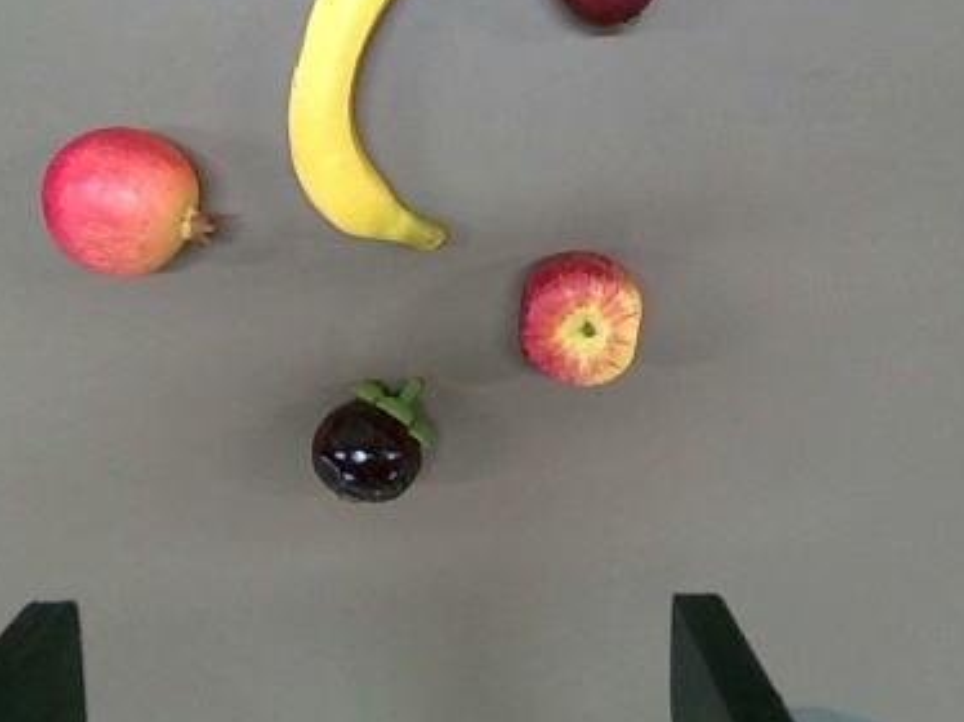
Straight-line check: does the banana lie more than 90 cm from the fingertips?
no

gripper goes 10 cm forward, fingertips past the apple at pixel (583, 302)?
no

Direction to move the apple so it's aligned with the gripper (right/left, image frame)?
left

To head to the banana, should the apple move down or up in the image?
up

